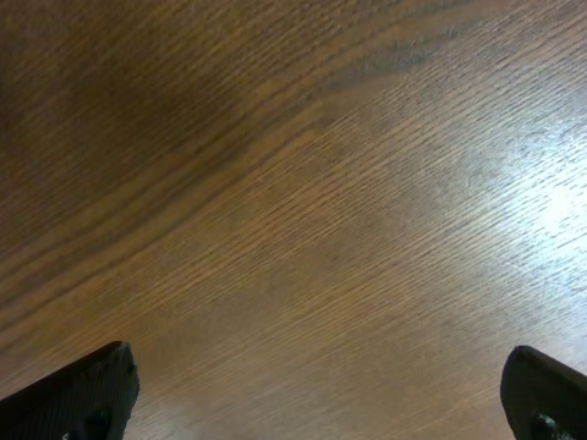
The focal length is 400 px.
Depth estimate for the spot at pixel (146, 401), please. A rough figure will do.
Roughly 22 centimetres.
Depth estimate for the spot at pixel (45, 58), please. A rough figure will do.
Roughly 16 centimetres.
Depth estimate for the spot at pixel (382, 289), please. A rough figure will do.
Roughly 19 centimetres.
